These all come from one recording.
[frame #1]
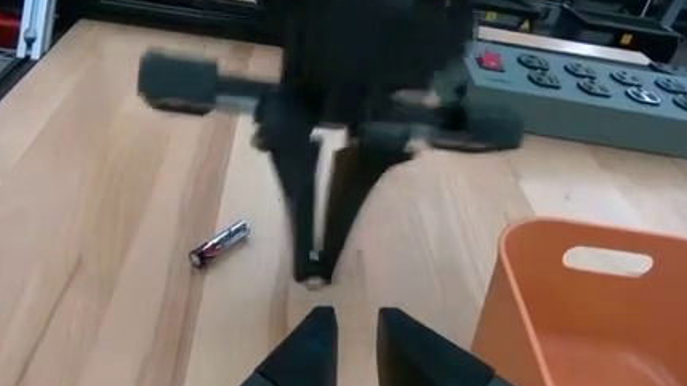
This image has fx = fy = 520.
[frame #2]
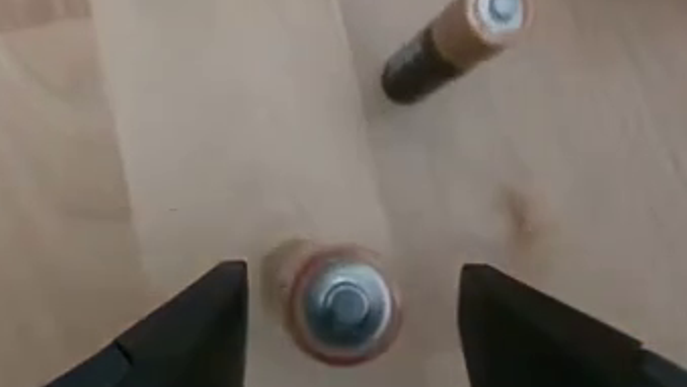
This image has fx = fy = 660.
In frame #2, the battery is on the right.
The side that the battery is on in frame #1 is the left.
